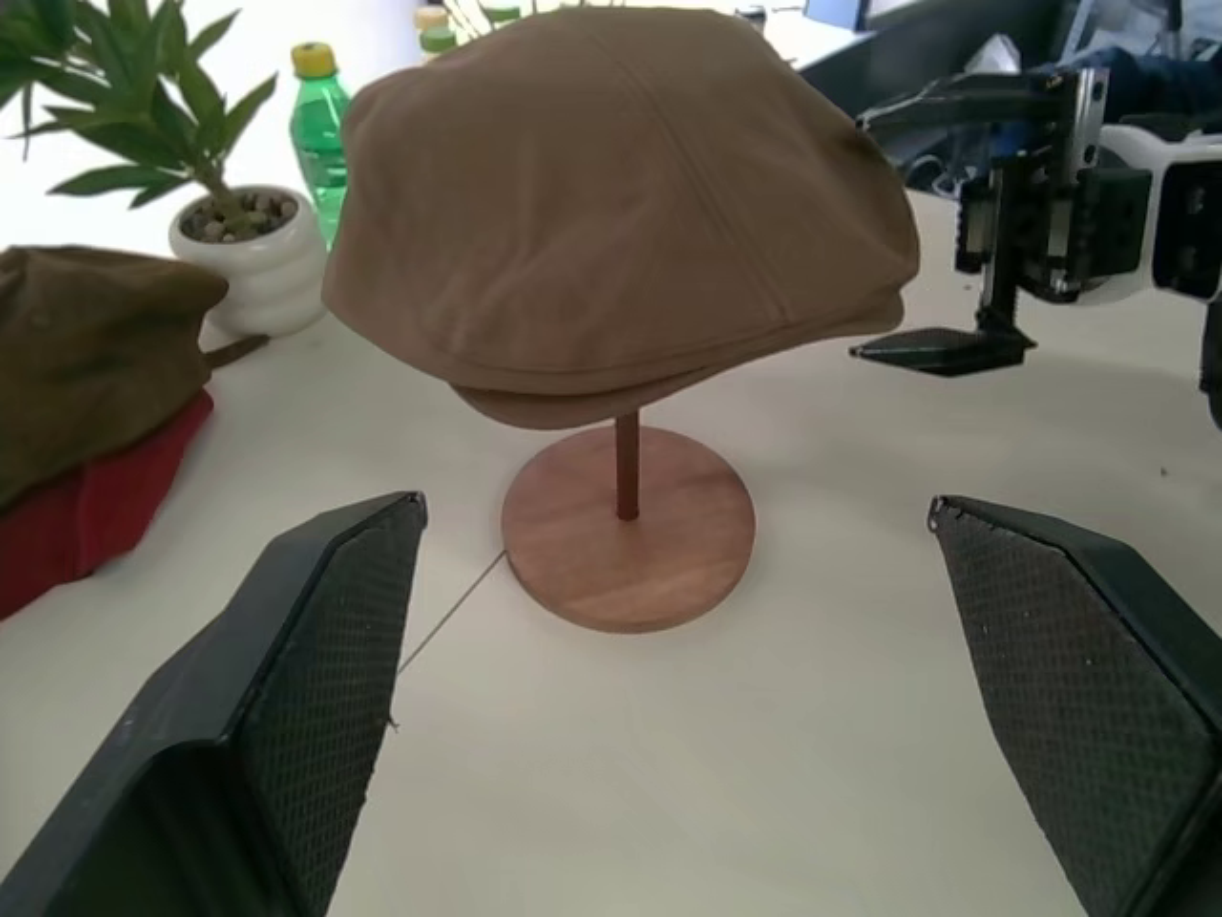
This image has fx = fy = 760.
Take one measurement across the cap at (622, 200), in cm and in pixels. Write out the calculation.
Physical size ~ 19.4 cm
Opposite edges: (325, 295), (855, 126)
Size in pixels = sqrt((855 - 325)**2 + (295 - 126)**2) = 556 px
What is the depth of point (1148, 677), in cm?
6.3
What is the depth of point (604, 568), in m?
0.39
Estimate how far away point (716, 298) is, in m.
0.22
